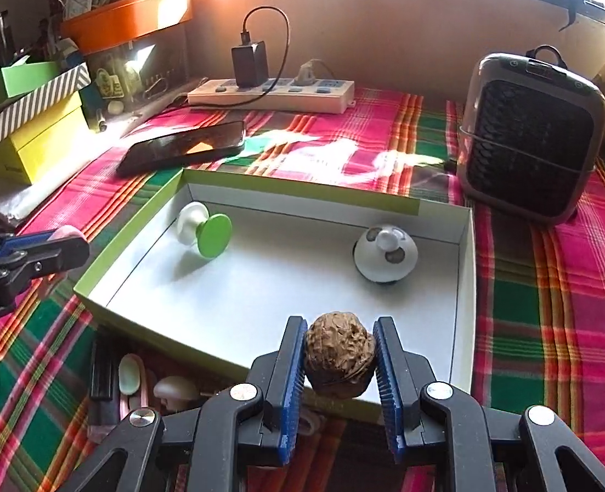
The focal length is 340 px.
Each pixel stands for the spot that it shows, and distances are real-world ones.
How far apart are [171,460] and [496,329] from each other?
193 millimetres

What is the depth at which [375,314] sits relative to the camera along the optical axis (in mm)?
200

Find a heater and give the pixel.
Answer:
(531,143)

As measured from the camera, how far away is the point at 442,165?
1.042 feet

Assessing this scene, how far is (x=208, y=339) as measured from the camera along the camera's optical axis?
0.198m

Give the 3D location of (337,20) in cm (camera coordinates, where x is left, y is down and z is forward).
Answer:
(-4.9, -37.2, 46.6)

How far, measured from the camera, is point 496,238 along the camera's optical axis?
23.6 centimetres

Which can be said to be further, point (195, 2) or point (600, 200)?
point (195, 2)

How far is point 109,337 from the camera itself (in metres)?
0.186

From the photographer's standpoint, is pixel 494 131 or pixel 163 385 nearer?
pixel 163 385

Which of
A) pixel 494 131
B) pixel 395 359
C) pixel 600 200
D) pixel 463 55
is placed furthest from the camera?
pixel 463 55

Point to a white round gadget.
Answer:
(385, 252)

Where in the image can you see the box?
(464, 269)

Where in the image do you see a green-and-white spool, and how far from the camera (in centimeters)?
(204, 231), 22.9 centimeters

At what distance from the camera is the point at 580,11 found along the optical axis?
26.8 centimetres

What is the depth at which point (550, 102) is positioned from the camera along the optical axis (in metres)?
0.176

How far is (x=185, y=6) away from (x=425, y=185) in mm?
556

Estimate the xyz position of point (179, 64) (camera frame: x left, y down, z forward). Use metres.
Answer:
(0.259, -0.364, 0.585)

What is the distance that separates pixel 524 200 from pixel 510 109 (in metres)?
0.076

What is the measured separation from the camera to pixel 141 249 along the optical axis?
0.251 meters

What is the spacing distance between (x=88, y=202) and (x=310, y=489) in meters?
0.358
